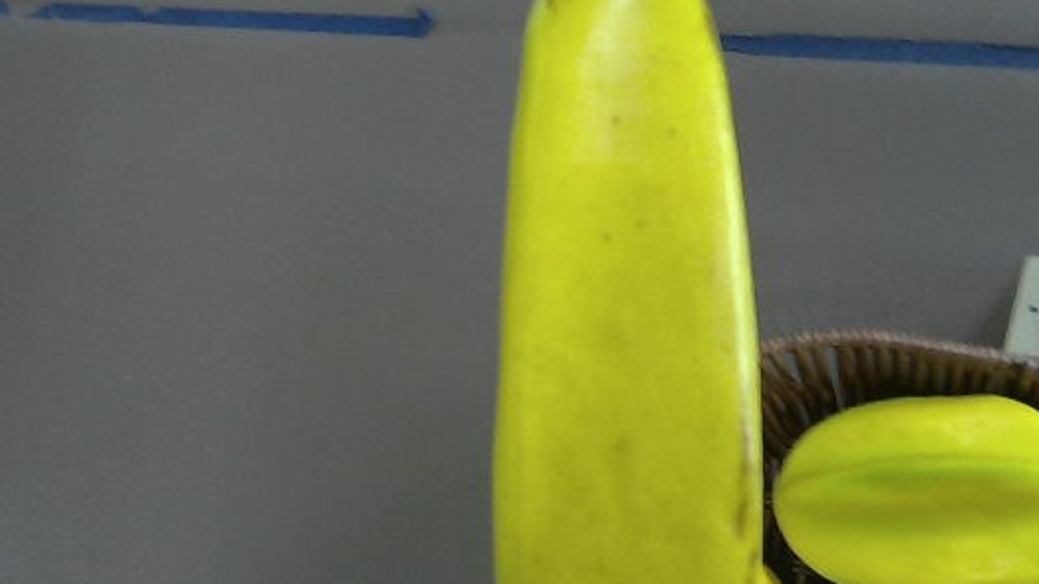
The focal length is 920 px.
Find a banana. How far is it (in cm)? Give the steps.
Position in the image: (628, 473)
Edge pixels: (501, 320), (753, 320)
Size in pixels = 753 − 501 = 252 px
Actual size ≈ 3.2 cm
Distance from the camera = focal length × actual size ÷ size in pixels = 920 × 3.2 ÷ 252 = 11.7 cm
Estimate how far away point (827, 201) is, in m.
0.387
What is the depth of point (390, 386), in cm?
44.2
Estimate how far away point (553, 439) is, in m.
0.112
